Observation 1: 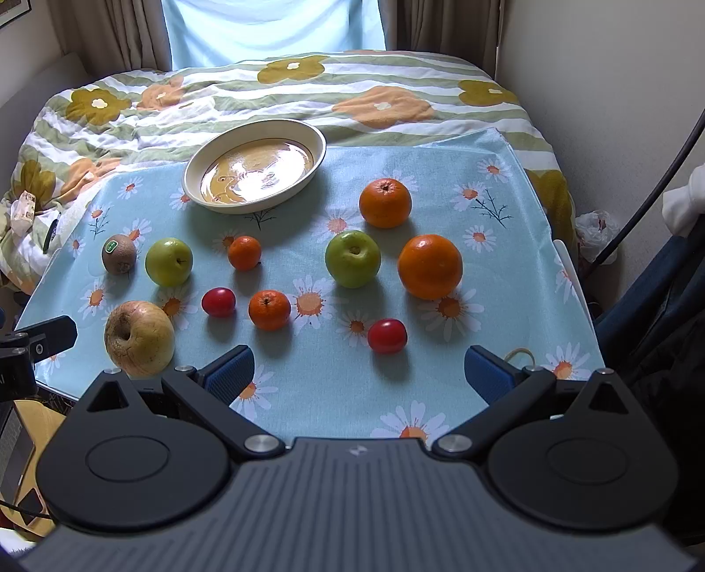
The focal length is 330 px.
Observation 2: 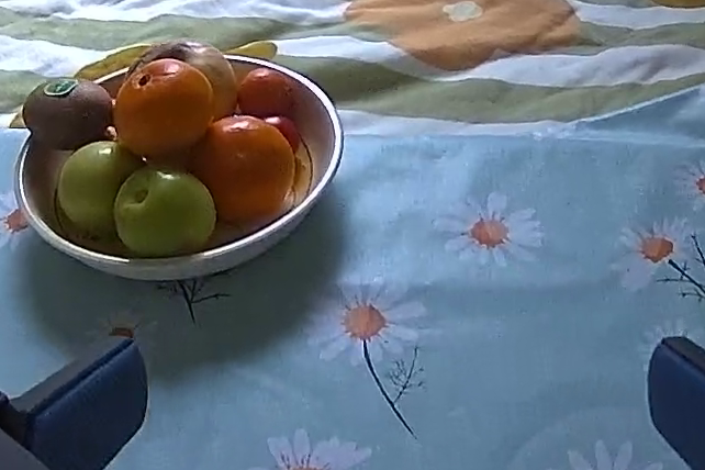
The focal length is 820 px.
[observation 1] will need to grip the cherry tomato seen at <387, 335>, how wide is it 3.4 cm
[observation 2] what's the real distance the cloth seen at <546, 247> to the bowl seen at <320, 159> 14.0 cm
